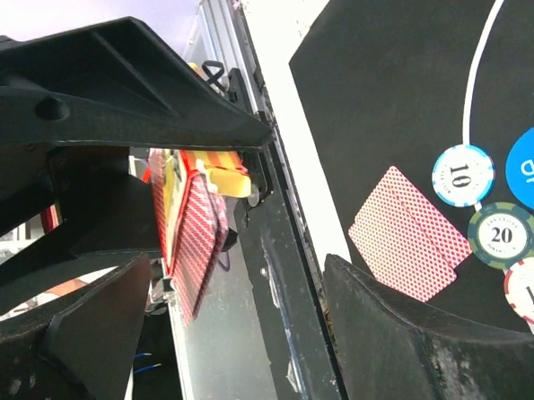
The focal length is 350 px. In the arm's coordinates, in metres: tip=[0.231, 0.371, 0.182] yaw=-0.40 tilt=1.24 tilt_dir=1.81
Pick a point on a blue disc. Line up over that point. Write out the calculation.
Blue disc: pixel (520, 157)
Where the gripper would land: (235, 262)
Gap right in the image: about 0.037 m
Gap up in the image: about 0.049 m
Image right, in the arm's axes = (cos(yaw), sin(yaw)) = (cos(-0.40), sin(-0.40)) = (0.921, -0.389)
Image up, in the arm's axes = (-sin(yaw), cos(yaw)) = (0.389, 0.921)
Move = gap right * image right + gap up * image up = 0.037 * (0.921, -0.389) + 0.049 * (0.389, 0.921) = (0.053, 0.031) m
New position = tip + move = (0.231, 0.371) + (0.053, 0.031) = (0.284, 0.402) m
Distance to move = sqrt(0.053^2 + 0.031^2) = 0.061 m
Already lined up (within 0.02 m)? 0.061 >= 0.02, so no
